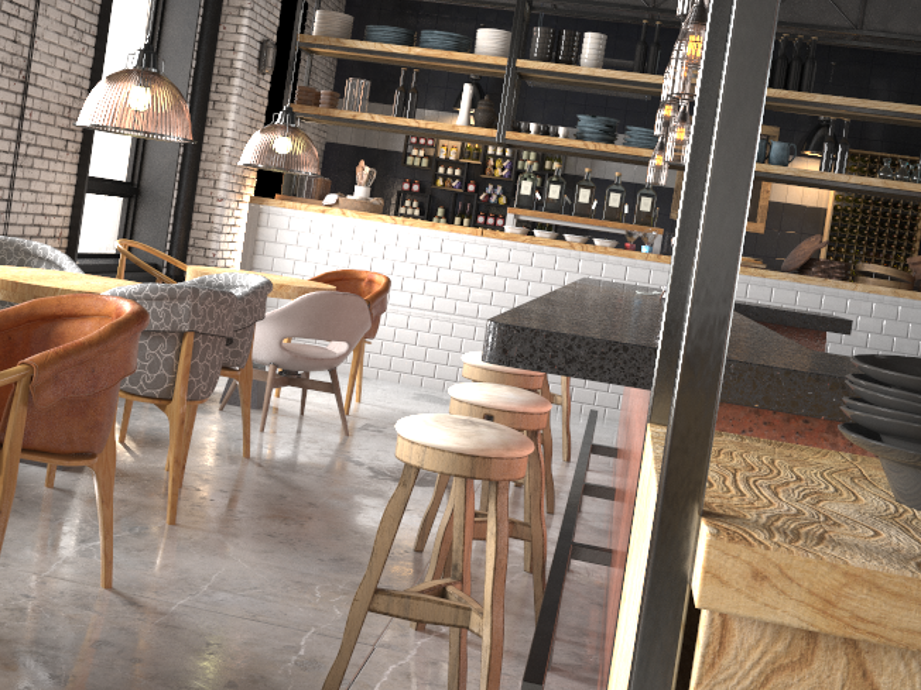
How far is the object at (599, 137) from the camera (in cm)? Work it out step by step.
Edges: (576, 135), (617, 137)
Actual span ≈ 34.9 cm
Span in pixels = √((617 - 576)² + (137 - 135)²) = 41 px
Focal length ≈ 1250 px
Depth = focal length × actual span / span in pixels = 1250 × 34.9 / 41 = 1064.0 cm
